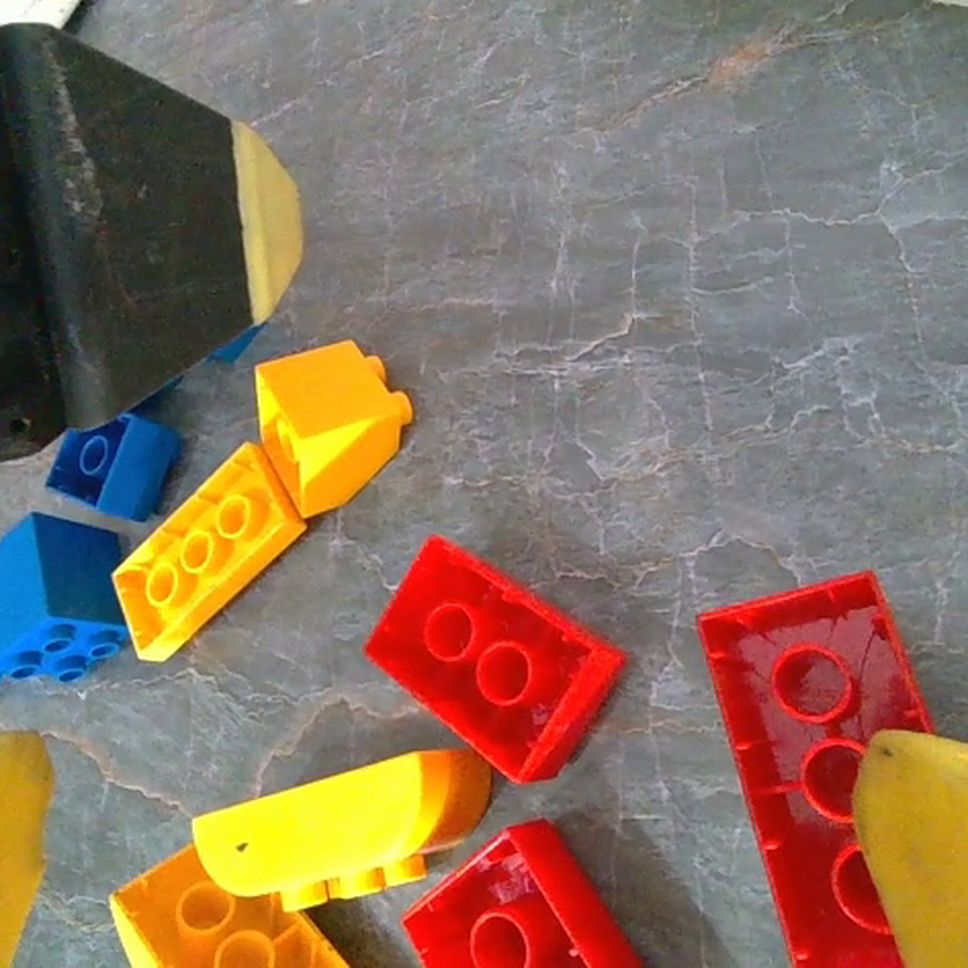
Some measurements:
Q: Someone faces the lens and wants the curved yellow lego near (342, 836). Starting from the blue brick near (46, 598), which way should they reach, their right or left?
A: left
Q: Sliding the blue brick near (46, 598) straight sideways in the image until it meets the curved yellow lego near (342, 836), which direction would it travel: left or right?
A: right
